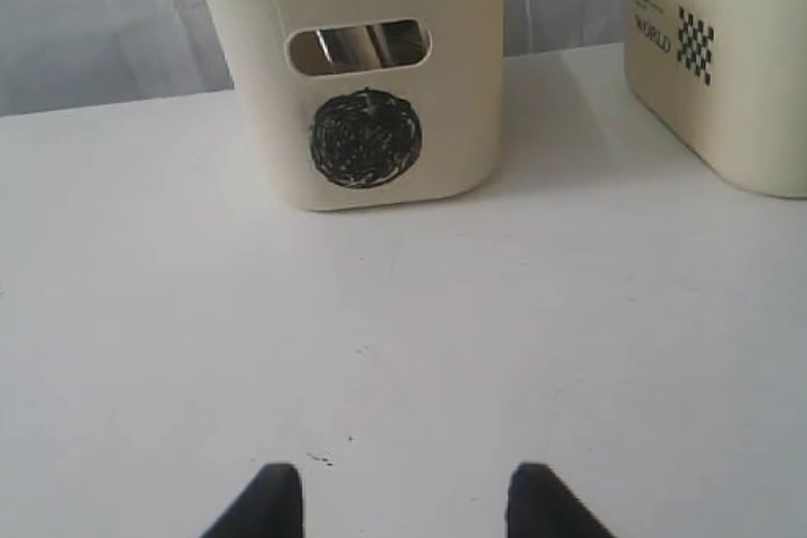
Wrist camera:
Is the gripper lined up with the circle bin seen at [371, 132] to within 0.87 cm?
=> nope
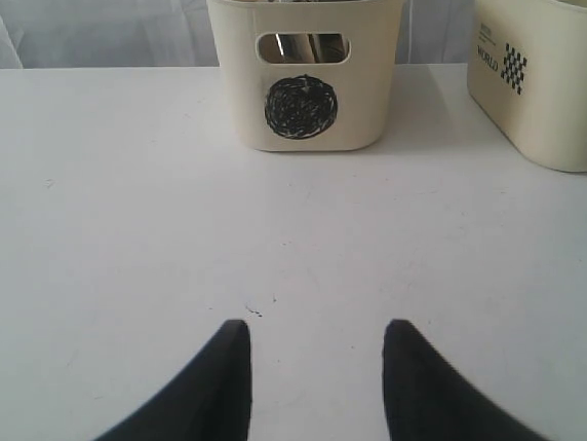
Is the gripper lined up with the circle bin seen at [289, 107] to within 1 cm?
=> nope
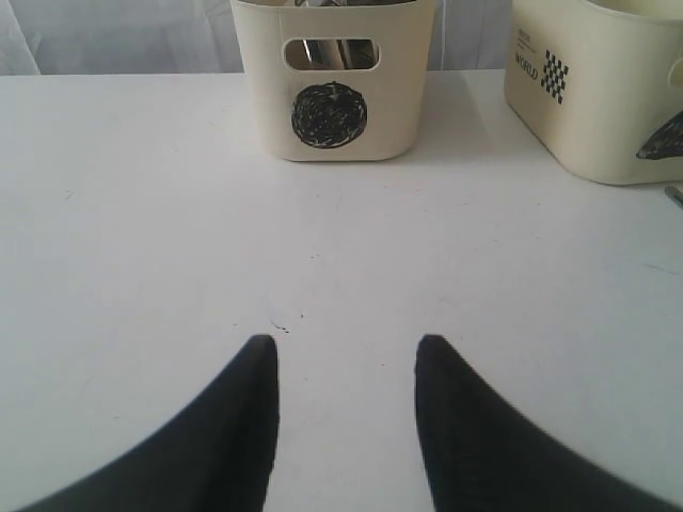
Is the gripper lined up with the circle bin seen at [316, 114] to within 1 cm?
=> nope
